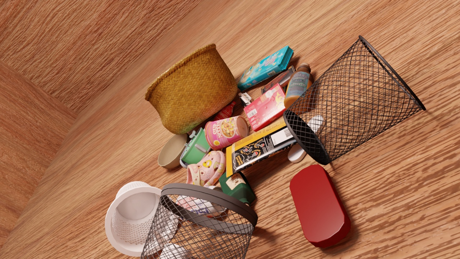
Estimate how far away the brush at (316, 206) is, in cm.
63.8
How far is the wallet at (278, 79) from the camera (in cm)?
101.0
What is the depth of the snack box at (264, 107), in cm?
96.8
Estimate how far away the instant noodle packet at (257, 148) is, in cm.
85.0
